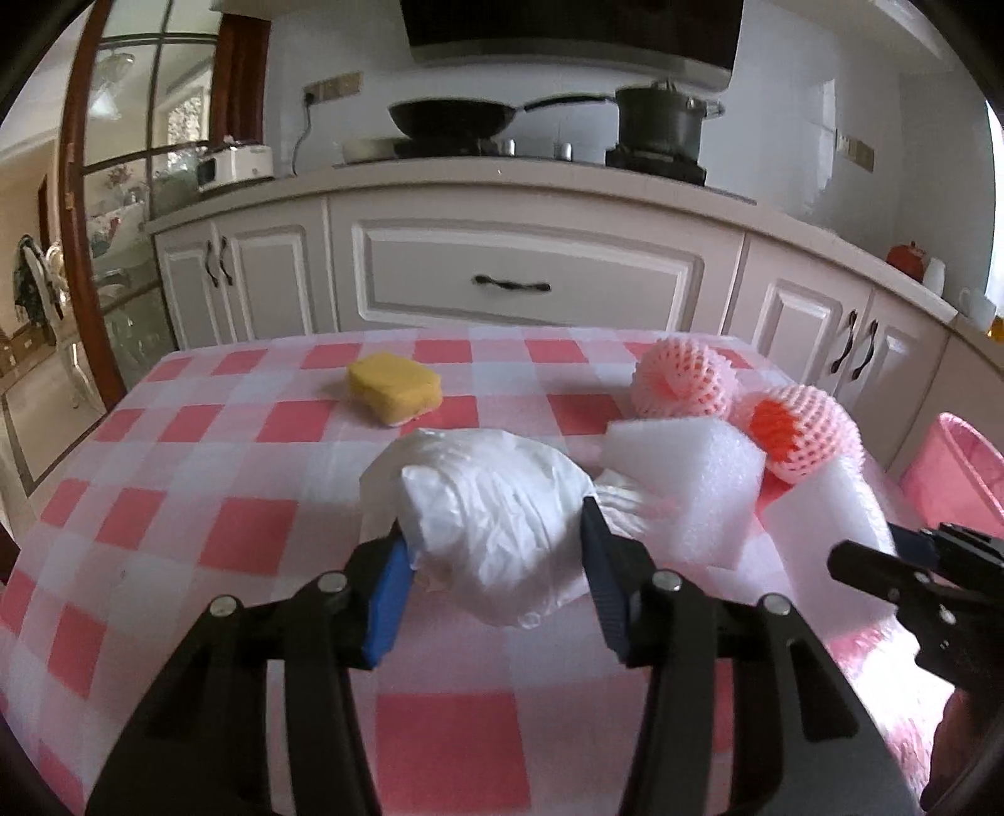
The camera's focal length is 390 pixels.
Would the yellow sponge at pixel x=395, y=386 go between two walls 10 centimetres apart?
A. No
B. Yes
B. Yes

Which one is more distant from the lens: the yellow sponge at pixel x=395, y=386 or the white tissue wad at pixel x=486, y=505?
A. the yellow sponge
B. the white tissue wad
A. the yellow sponge

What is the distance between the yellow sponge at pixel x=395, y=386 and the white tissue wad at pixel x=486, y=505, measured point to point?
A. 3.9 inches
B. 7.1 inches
B. 7.1 inches

